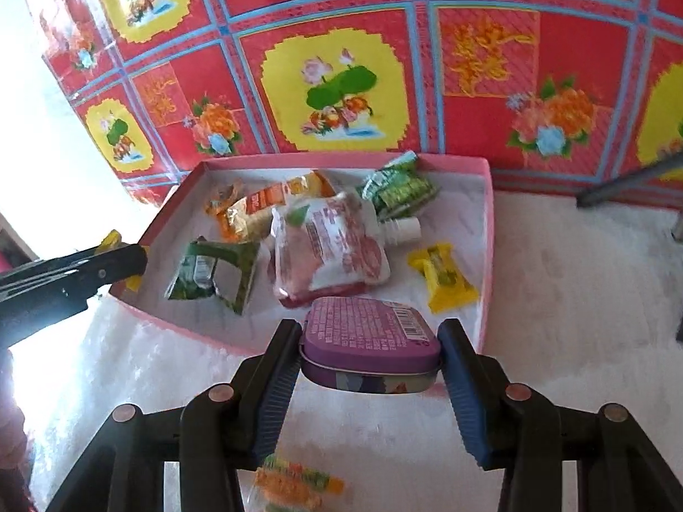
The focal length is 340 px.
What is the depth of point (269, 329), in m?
0.21
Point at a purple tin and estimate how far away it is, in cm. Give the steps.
Location: (366, 330)
Opposite edges: (301, 337), (441, 355)
Size in the image = √((441 − 301)² + (355 − 337)²) = 141 px
Physical size ≈ 4.5 cm
Distance from the camera = focal length × physical size / size in the image = 340 × 4.5 / 141 = 10.9 cm
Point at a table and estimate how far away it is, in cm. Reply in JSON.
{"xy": [594, 311], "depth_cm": 18.2}
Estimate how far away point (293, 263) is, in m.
0.21
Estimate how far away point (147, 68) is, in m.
0.24
